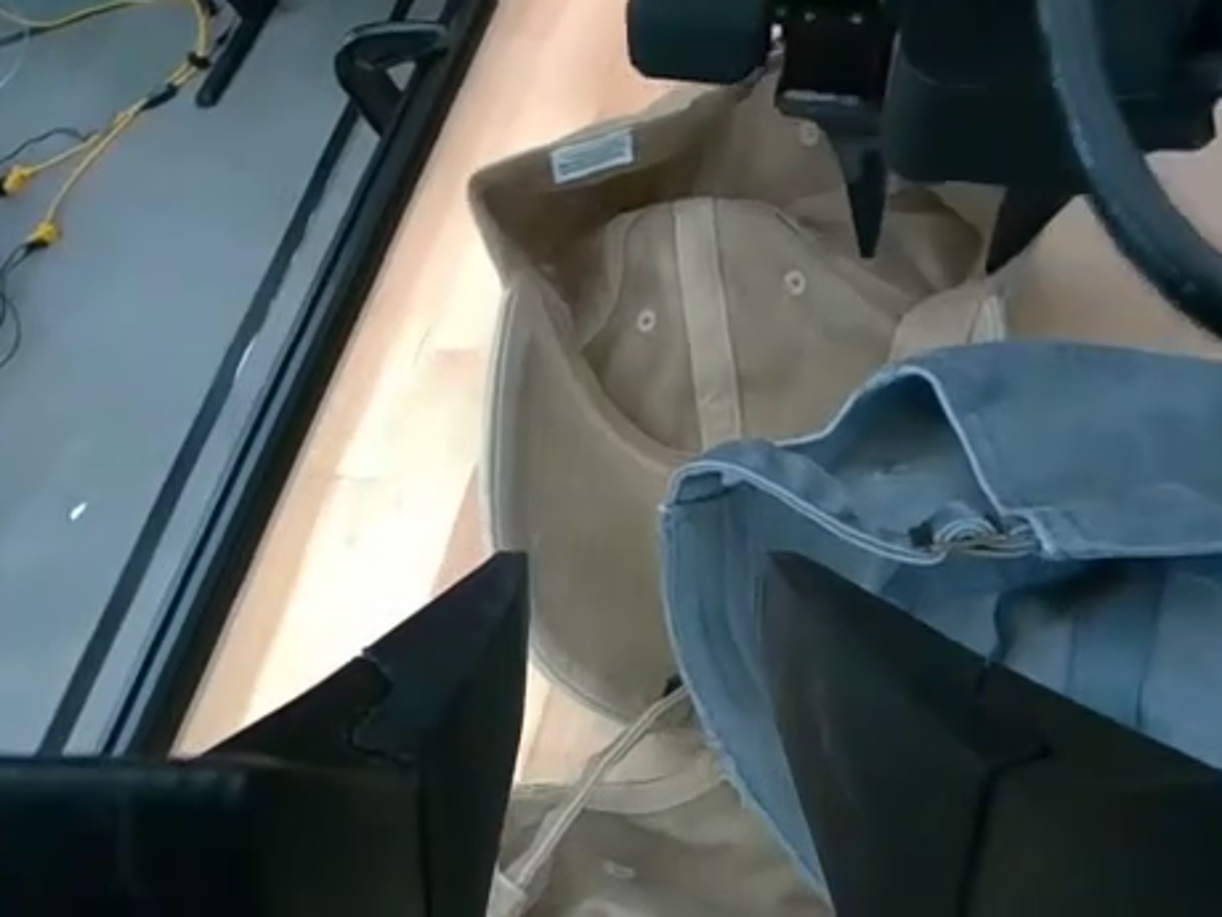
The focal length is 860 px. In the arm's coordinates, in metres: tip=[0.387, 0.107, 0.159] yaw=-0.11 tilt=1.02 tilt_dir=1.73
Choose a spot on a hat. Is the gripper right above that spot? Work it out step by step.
Hat: at (702, 314)
Going straight down, the gripper lands at: (854, 837)
Offset right in the picture: about -0.017 m
Offset up in the picture: about 0.175 m
Picture right, in the arm's axes = (cos(yaw), sin(yaw)) = (cos(-0.11), sin(-0.11)) = (0.994, -0.110)
Picture up, in the arm's axes = (-sin(yaw), cos(yaw)) = (0.110, 0.994)
Move = offset right * picture right + offset up * picture up = -0.017 * (0.994, -0.110) + 0.175 * (0.110, 0.994) = (0.002, 0.176) m
New position = tip + move = (0.387, 0.107) + (0.002, 0.176) = (0.389, 0.283) m
Length of the move = sqrt(0.002^2 + 0.176^2) = 0.176 m
Lined up (within 0.02 m)? 0.176 >= 0.02, so no
